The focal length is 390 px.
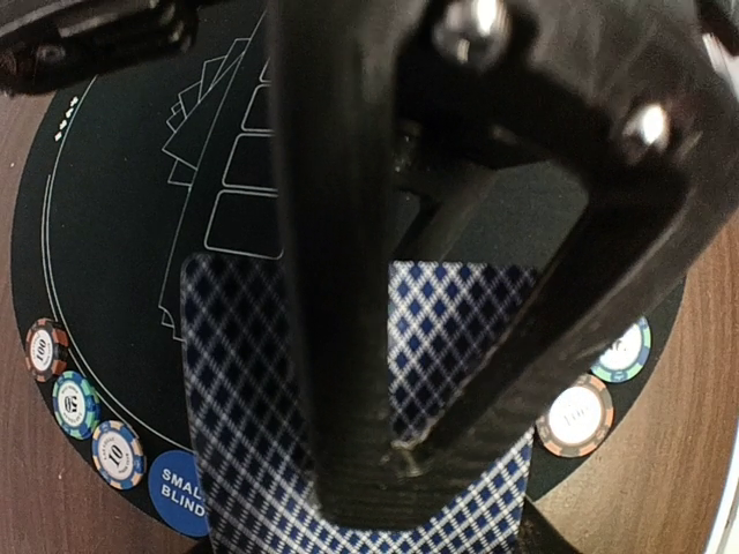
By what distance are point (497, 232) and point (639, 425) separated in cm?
12.4

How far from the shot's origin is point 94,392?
0.590 feet

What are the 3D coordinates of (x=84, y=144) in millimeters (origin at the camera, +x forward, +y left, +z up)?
(214, 215, 105)

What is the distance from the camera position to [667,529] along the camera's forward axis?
5.75 inches

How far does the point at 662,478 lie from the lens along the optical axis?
0.152 m

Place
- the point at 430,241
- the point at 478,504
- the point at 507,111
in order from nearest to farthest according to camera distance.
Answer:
the point at 507,111, the point at 478,504, the point at 430,241

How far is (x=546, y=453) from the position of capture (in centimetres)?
15.9

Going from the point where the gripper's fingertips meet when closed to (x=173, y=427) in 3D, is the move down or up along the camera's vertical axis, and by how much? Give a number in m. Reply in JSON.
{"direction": "down", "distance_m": 0.020}

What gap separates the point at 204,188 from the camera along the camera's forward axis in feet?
0.643

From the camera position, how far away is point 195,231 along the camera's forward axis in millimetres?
192

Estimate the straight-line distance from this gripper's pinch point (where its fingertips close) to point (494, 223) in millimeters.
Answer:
132

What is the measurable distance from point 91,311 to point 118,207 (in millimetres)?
66

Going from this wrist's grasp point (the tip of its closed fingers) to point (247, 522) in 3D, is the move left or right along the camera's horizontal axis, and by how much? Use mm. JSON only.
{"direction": "left", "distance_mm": 23}

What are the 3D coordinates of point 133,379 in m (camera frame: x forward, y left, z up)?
(0.182, 0.136, -0.050)

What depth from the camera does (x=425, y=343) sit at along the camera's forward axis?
0.203 ft

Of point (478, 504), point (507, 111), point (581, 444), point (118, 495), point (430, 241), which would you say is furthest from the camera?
point (118, 495)

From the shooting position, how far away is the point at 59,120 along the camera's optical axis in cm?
22.3

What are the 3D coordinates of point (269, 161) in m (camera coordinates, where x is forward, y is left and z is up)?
(0.195, 0.059, 0.068)

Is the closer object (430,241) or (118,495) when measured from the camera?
(430,241)

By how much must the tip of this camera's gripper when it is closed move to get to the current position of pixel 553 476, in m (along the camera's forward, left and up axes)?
(0.064, -0.081, -0.036)

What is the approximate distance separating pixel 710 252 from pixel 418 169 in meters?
0.193

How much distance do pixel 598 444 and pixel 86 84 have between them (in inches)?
16.90

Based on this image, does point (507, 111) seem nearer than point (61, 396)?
Yes

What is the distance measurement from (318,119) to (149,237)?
20.9cm

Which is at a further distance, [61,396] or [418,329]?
[61,396]

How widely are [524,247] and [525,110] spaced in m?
0.152

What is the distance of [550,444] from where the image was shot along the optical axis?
0.505ft
